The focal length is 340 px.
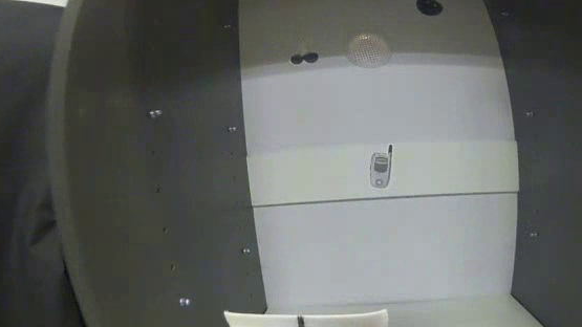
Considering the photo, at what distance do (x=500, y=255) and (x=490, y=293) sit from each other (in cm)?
6.5

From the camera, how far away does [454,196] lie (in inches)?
15.27

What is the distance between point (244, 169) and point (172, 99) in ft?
0.575

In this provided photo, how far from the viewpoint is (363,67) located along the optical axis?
0.430m

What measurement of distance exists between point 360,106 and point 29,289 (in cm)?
88.1

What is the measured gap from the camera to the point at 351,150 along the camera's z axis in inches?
16.48

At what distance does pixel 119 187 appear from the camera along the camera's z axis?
19.5cm

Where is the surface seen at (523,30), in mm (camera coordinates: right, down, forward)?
(251, -200, 303)

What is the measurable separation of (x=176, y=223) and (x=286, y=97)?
25.5cm

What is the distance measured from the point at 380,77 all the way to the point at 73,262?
40.0cm

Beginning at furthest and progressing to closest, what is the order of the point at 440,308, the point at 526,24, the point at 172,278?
1. the point at 440,308
2. the point at 526,24
3. the point at 172,278

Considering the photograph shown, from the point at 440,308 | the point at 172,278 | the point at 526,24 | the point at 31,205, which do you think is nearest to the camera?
the point at 172,278

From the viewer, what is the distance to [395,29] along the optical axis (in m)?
0.428

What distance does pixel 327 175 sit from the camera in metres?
0.422

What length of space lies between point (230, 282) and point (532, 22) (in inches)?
18.09

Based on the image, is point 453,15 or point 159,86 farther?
point 453,15

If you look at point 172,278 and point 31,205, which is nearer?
point 172,278

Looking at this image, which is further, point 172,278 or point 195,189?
point 195,189

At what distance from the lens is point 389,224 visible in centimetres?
40.2

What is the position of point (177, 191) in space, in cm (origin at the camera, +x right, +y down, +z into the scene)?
(-9.1, 2.2, 26.5)

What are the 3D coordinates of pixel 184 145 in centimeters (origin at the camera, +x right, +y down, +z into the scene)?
(-9.1, -2.2, 28.7)

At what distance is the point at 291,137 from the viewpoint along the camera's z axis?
1.430 ft

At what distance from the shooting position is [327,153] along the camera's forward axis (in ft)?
1.392
